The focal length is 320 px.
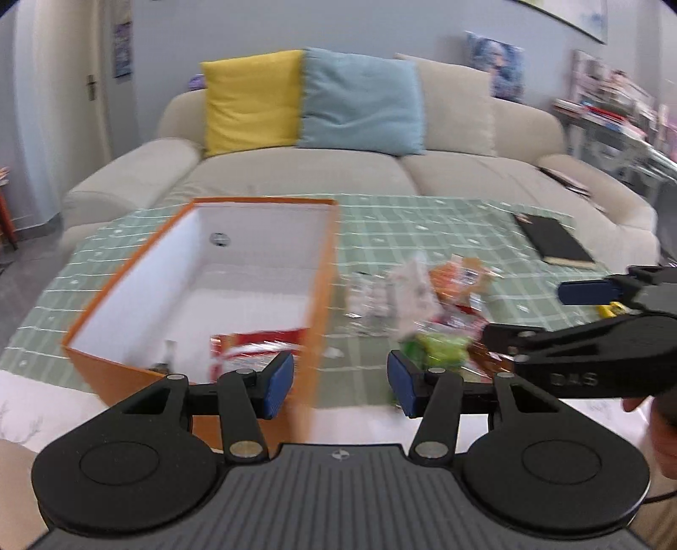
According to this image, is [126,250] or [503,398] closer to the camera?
[503,398]

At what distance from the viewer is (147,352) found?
0.317 m

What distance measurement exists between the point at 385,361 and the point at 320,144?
0.871 meters

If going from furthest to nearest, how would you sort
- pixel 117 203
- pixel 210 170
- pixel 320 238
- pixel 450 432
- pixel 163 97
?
pixel 163 97 > pixel 210 170 > pixel 117 203 > pixel 320 238 > pixel 450 432

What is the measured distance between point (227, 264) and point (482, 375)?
0.389 metres

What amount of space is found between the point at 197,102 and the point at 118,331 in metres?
1.180

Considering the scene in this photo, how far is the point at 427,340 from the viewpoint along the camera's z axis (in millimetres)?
307

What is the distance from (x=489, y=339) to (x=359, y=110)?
1.005m

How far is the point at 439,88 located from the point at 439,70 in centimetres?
9.7

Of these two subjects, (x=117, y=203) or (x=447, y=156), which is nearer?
(x=117, y=203)

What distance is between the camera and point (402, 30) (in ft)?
3.487

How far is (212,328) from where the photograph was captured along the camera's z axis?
36.5 cm

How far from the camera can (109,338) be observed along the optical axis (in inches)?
9.79

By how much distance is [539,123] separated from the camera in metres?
1.153

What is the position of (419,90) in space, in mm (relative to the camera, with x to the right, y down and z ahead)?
(292, -706, 982)

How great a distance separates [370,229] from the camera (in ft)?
1.913

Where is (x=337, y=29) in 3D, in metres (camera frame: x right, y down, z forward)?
(-0.014, -1.104, 1.050)

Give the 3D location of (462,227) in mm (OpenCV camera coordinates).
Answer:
(248, -112, 601)

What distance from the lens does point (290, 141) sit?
104.5 centimetres

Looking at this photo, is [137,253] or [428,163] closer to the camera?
[137,253]

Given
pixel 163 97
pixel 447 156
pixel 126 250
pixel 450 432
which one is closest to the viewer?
pixel 450 432

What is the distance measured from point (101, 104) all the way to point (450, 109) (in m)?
2.764

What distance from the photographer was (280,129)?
40.46 inches
